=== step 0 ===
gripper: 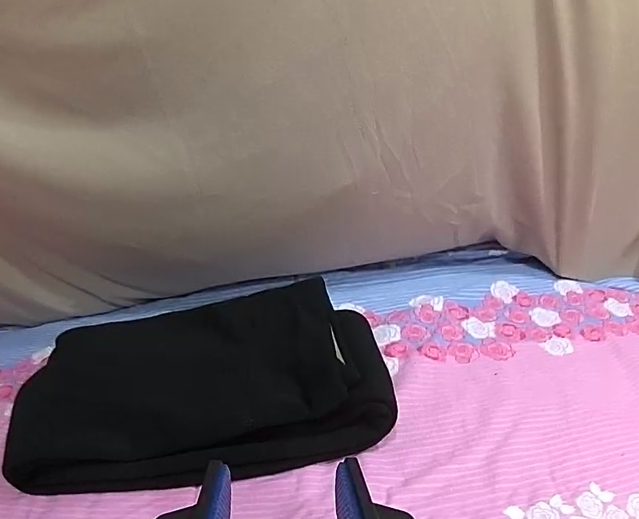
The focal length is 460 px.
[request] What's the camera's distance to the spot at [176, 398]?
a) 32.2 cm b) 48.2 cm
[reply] a
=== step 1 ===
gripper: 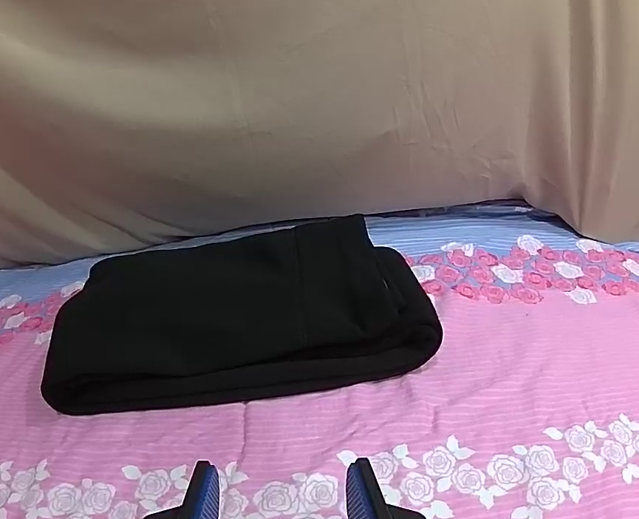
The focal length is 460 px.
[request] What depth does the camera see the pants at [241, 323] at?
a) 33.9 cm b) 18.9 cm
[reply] a
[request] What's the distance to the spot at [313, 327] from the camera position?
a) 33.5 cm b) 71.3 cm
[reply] a
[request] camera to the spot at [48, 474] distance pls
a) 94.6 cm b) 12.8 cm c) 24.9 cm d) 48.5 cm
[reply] c
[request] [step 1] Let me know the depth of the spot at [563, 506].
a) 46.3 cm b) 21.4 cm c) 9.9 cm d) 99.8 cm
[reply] b
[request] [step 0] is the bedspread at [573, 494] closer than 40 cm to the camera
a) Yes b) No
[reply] a
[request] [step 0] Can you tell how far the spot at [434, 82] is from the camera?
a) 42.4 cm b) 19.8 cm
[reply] a
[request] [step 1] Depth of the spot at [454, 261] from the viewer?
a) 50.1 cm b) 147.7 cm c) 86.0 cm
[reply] a
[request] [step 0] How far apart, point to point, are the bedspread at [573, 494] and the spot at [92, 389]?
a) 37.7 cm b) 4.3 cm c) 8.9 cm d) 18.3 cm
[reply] a
